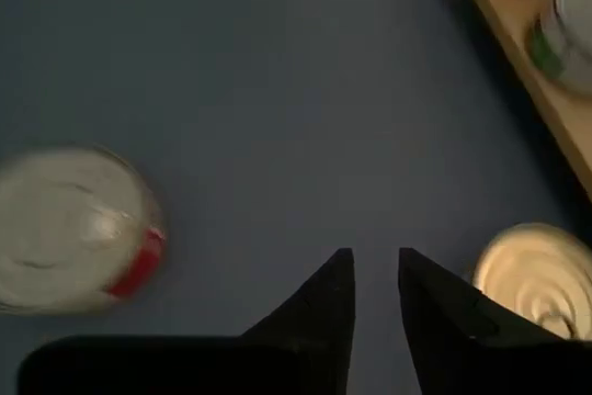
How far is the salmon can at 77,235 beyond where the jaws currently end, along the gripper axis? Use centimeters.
About 6 cm
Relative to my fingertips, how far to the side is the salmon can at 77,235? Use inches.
Left: 6 in
